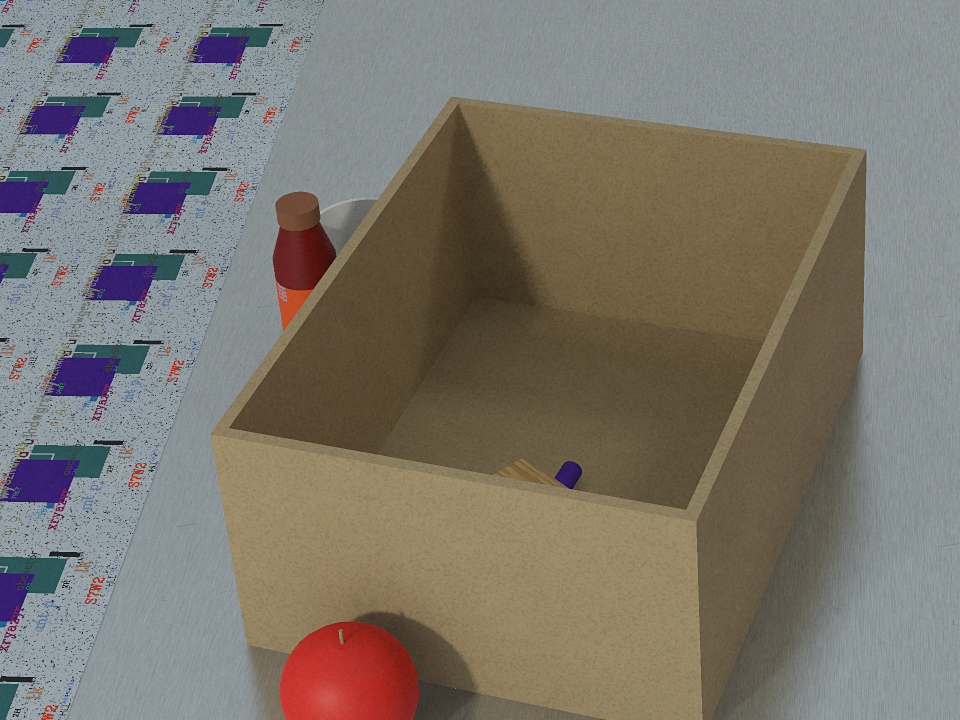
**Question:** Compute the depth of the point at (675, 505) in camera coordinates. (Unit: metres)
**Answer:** 1.67 m

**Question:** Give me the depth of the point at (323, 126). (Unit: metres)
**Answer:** 2.10 m

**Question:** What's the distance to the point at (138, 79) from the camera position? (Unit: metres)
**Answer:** 3.47 m

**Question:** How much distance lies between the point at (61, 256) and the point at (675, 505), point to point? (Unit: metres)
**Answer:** 1.61 m

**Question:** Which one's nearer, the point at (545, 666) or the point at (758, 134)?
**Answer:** the point at (545, 666)

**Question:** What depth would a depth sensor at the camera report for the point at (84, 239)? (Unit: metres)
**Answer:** 3.15 m

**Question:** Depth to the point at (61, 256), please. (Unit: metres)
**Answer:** 3.13 m

